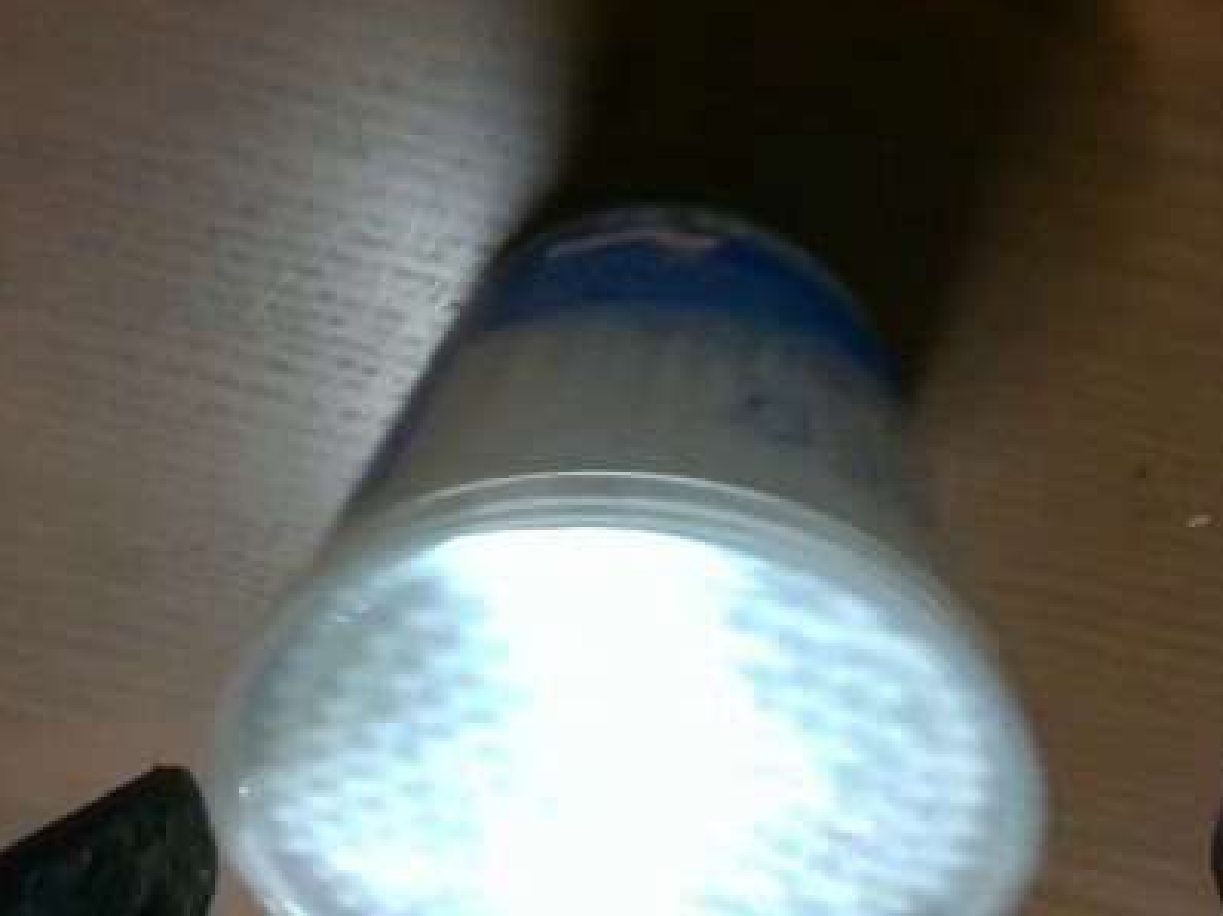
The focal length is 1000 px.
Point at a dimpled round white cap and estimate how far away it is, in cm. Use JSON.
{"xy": [626, 798], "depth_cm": 9.3}
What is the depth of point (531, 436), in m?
0.091
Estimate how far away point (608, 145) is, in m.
0.141
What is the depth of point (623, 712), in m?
0.088
